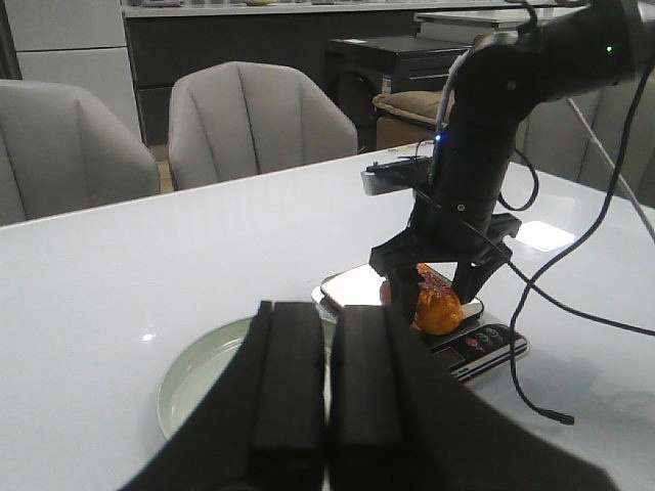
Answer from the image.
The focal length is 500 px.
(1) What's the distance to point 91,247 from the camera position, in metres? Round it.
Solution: Close to 0.73m.
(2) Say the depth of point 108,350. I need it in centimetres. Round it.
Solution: Maybe 53cm.
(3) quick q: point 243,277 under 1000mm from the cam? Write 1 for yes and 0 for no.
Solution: 1
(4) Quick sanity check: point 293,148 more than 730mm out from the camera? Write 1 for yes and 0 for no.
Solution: 1
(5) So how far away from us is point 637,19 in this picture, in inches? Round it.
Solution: Roughly 13in from the viewpoint.
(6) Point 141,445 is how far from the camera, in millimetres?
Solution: Approximately 413mm.
